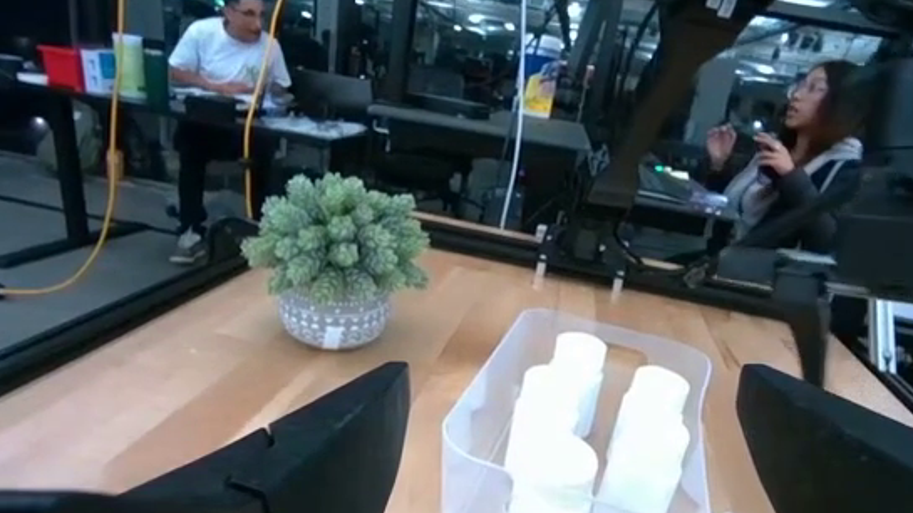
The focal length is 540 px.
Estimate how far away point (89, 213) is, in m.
3.114
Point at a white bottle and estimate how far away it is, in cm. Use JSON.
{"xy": [548, 507], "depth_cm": 25.0}
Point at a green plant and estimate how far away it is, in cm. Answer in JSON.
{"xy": [340, 242], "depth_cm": 41.3}
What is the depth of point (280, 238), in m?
0.412
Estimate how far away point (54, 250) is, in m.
2.624
